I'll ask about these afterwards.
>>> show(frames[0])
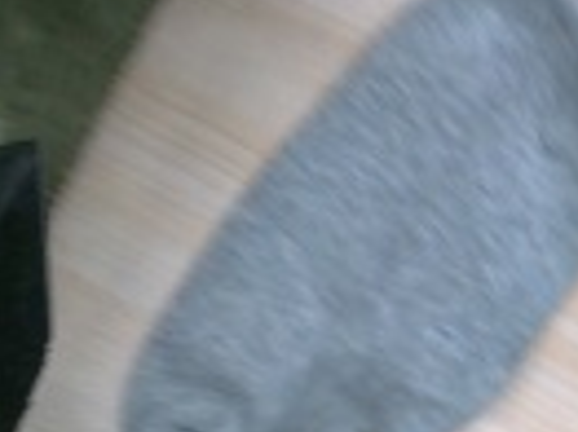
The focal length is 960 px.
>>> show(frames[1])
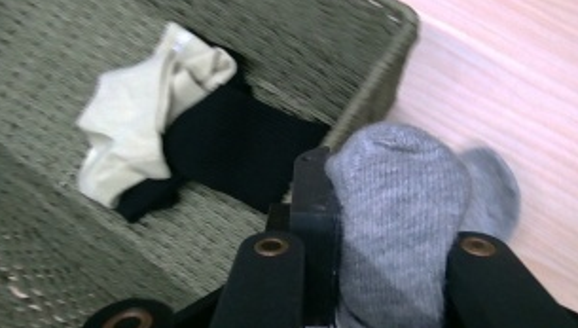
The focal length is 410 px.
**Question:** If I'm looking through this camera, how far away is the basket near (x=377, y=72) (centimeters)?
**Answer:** 19.3

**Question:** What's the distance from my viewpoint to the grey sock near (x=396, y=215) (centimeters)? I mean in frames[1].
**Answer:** 7.7

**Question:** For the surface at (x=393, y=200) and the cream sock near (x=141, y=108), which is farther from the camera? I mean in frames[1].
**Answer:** cream sock near (x=141, y=108)

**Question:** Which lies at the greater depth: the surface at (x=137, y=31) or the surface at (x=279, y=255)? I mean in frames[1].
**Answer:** surface at (x=137, y=31)

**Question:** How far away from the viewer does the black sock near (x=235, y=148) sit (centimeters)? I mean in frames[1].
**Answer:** 29.2

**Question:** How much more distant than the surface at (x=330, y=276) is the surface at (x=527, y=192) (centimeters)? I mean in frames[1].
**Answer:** 20.5

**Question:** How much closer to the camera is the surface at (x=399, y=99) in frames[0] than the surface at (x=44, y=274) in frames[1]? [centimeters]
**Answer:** 7.4

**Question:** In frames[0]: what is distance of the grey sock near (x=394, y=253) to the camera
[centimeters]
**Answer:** 23.7

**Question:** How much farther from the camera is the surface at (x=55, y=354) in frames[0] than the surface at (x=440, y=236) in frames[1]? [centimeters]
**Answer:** 17.2

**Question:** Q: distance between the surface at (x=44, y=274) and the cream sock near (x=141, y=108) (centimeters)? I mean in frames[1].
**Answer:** 13.7

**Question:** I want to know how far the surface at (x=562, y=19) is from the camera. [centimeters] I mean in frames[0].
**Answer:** 21.8

